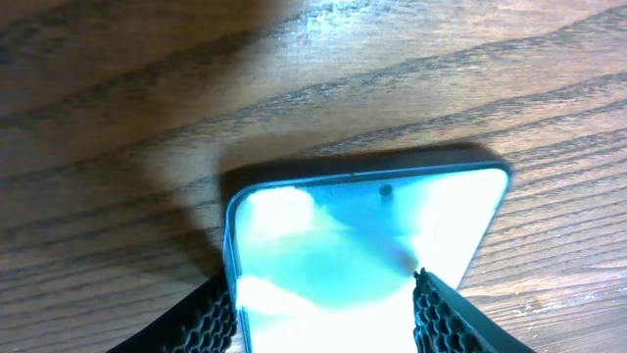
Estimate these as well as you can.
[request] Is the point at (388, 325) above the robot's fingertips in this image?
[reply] no
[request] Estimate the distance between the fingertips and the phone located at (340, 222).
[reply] ~2.7 centimeters
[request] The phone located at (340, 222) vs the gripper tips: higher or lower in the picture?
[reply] higher
